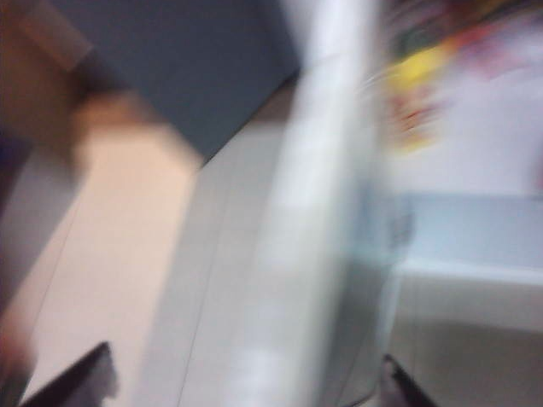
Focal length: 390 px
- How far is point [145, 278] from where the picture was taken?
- 129.8cm
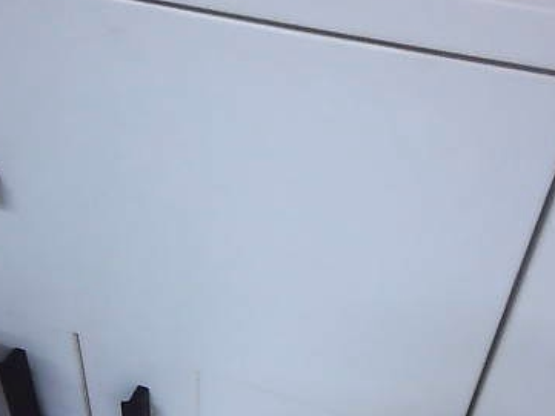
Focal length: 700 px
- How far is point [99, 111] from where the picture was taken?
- 27.2cm
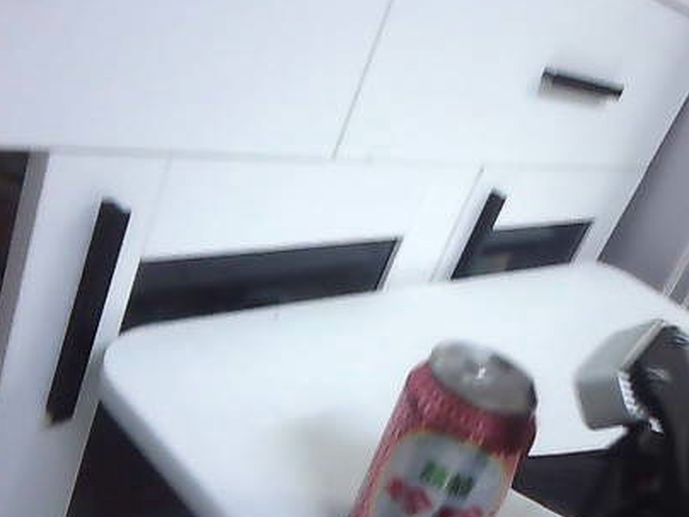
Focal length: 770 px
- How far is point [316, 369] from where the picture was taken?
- 51.8cm
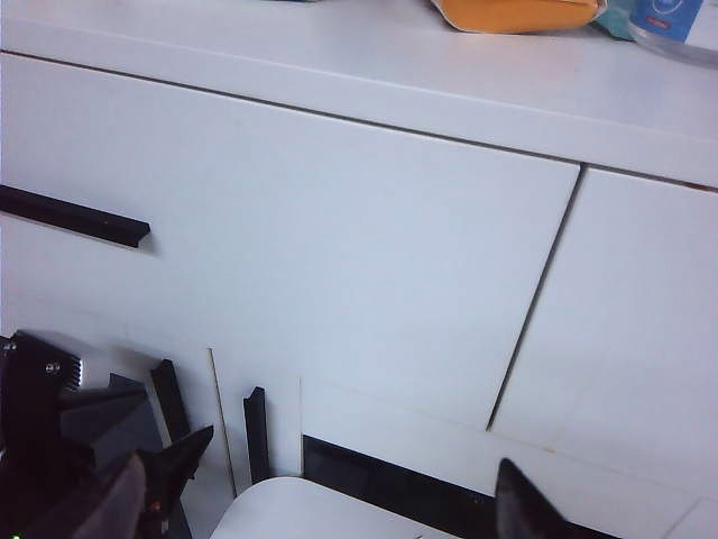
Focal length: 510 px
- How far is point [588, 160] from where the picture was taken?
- 20.6cm
